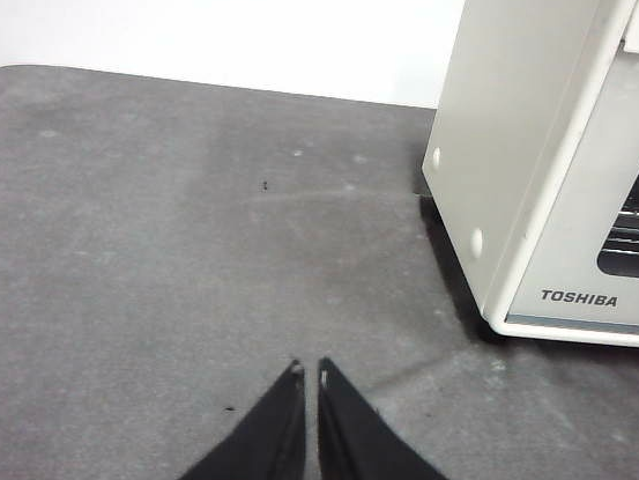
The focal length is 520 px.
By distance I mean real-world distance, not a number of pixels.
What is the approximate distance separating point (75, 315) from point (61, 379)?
0.049 meters

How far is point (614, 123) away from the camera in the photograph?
222 millimetres

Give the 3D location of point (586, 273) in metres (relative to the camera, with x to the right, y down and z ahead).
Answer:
(0.134, 0.017, 0.267)

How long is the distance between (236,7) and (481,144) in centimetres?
44.6

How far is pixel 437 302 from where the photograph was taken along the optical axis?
13.67 inches

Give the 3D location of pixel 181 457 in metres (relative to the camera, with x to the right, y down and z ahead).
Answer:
(-0.060, 0.096, 0.229)

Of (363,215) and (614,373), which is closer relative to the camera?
(614,373)

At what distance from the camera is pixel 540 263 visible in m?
0.262

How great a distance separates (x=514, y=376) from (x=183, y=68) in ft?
1.867

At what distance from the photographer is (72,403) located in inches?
9.72

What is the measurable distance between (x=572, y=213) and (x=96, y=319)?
25.5 cm

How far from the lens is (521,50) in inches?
10.74

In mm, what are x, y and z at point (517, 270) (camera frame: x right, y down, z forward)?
(99, 15, 264)

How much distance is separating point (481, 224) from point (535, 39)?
0.100 meters

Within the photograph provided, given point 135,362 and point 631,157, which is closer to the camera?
point 631,157

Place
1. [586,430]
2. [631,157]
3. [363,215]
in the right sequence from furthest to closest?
1. [363,215]
2. [586,430]
3. [631,157]

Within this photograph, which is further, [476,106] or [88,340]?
[476,106]

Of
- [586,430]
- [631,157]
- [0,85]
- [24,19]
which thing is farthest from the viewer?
[24,19]

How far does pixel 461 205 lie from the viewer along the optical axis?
0.343 meters

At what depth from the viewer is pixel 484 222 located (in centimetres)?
30.0

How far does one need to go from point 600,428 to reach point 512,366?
0.171 ft

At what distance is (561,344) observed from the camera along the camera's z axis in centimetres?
32.5

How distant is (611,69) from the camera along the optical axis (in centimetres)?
21.0
